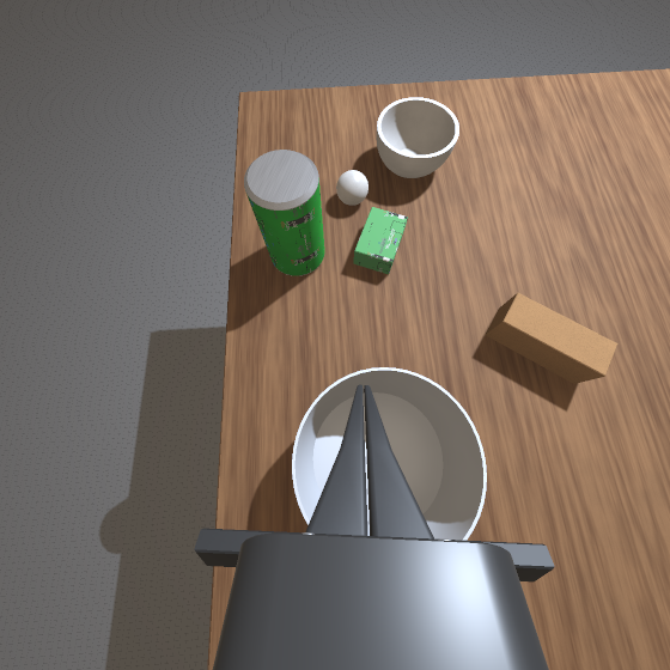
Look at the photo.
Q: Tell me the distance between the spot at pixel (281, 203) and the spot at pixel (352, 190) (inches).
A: 5.7 inches.
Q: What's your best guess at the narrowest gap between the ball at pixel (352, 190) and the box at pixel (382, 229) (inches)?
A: 0.8 inches.
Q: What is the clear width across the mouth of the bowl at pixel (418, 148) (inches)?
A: 3.5 inches.
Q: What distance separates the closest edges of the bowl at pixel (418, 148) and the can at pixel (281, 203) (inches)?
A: 4.7 inches.
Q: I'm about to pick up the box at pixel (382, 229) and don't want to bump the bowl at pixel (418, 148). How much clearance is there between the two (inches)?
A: 2.4 inches.
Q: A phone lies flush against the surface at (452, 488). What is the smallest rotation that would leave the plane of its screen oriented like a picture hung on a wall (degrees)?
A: 10°.
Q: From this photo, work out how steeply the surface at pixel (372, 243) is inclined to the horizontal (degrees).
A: 0°.
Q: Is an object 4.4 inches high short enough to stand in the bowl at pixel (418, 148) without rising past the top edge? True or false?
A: False.
